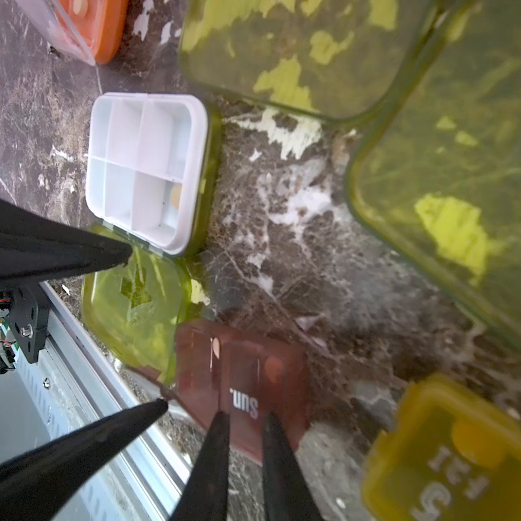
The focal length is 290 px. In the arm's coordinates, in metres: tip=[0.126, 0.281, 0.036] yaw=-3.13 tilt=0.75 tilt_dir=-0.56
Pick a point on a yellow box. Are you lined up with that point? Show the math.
Yellow box: pixel (461, 463)
Going straight down, the gripper lands at: (258, 416)
Offset right in the picture ≈ 0.056 m
Offset up in the picture ≈ 0.010 m (as if seen from straight overhead; perspective puts the point's pixel below the landing spot)
Picture right, in the arm's axes = (cos(yaw), sin(yaw)) = (cos(-3.13), sin(-3.13)) = (-1.000, -0.012)
Picture up, in the arm's axes = (-sin(yaw), cos(yaw)) = (0.012, -1.000)
Move = offset right × picture right + offset up × picture up = 0.056 × (-1.000, -0.012) + 0.010 × (0.012, -1.000) = (-0.056, -0.011) m
Goal = tip + move = (0.126, 0.281) + (-0.056, -0.011) = (0.070, 0.270) m
Length of the move = √((-0.056)² + (-0.011)²) = 0.057 m
Lined up (within 0.02 m)? 0.057 ≥ 0.02, so no
